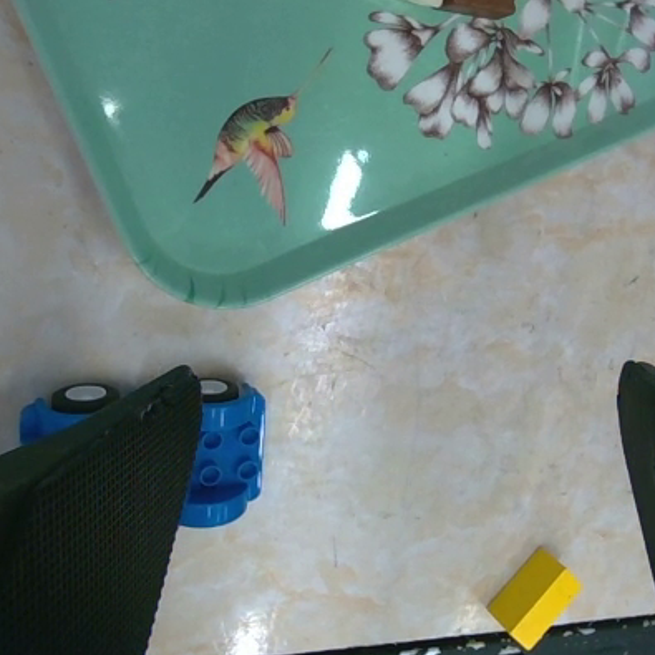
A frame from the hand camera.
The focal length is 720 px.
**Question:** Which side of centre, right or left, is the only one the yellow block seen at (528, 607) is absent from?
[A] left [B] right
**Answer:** A

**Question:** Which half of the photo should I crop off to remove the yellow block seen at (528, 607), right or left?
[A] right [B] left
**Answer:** A

